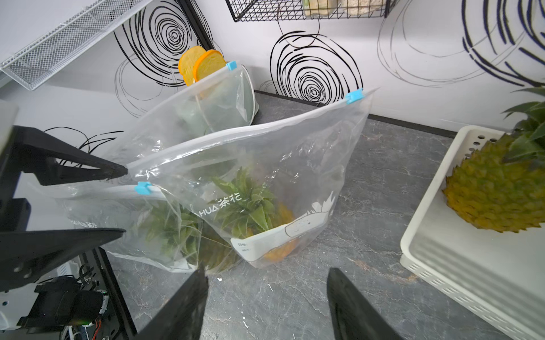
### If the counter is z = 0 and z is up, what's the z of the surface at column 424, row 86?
About 0.077 meters

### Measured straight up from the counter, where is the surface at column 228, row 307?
About 0.000 meters

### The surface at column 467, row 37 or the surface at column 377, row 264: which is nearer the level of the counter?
The surface at column 377, row 264

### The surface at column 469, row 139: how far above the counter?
About 0.063 meters

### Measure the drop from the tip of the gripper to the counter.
About 0.309 meters

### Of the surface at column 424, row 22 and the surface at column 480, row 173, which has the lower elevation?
The surface at column 480, row 173

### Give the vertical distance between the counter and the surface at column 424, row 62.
About 0.125 meters

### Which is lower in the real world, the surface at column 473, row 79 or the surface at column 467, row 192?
The surface at column 467, row 192

